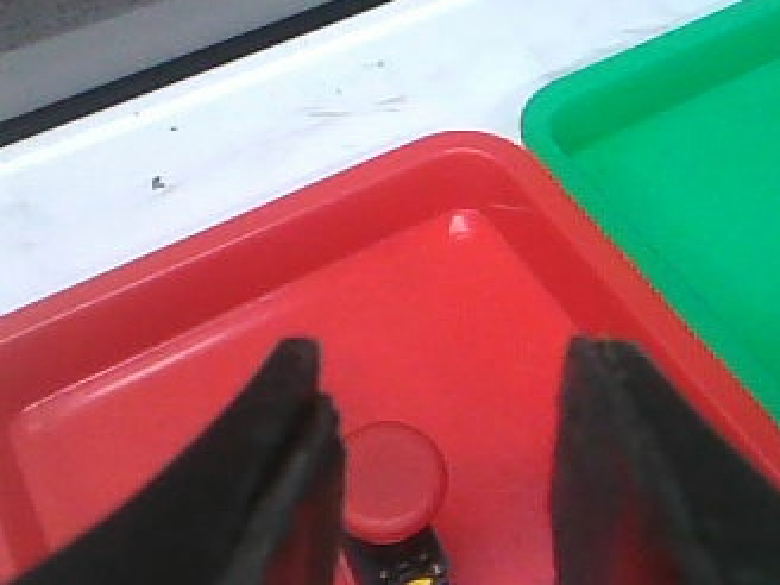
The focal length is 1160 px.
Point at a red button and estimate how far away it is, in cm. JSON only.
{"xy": [395, 469], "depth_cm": 35.5}
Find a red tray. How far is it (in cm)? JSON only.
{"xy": [443, 272], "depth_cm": 50.5}
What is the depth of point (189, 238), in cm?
48.1
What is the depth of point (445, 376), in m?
0.47
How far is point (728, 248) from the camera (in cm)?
51.6
